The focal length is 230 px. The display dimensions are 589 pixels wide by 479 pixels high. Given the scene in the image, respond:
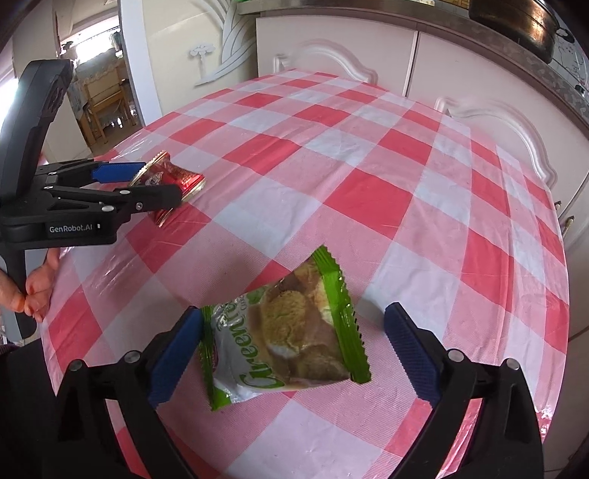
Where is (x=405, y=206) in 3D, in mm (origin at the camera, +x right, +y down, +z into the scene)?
(86, -26, 165)

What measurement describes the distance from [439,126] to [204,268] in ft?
1.18

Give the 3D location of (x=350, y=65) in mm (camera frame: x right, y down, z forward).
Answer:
(116, -360, 372)

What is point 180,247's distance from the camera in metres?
0.14

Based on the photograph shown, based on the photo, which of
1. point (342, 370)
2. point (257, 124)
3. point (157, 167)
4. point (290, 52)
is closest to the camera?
point (342, 370)

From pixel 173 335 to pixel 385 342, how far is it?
10.2 cm

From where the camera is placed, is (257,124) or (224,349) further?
(257,124)

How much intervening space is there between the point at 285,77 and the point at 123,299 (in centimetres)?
46.5

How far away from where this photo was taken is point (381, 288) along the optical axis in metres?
0.12

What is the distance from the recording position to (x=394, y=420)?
8.1cm

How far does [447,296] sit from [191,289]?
6.18 inches

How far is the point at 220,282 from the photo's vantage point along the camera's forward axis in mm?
129

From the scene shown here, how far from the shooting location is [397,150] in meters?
0.21

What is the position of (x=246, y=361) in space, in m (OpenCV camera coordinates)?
(-0.019, 0.048, 0.081)

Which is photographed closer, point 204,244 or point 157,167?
point 204,244

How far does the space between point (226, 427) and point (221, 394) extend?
22mm

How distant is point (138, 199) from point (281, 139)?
0.15 meters

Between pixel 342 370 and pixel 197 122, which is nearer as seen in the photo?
pixel 342 370

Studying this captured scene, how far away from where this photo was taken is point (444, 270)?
13.0 centimetres

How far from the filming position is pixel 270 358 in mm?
79

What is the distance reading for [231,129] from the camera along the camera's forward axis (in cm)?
24.2

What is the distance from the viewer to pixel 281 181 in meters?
0.18

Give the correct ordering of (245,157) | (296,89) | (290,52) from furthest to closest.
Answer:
(290,52) > (296,89) > (245,157)
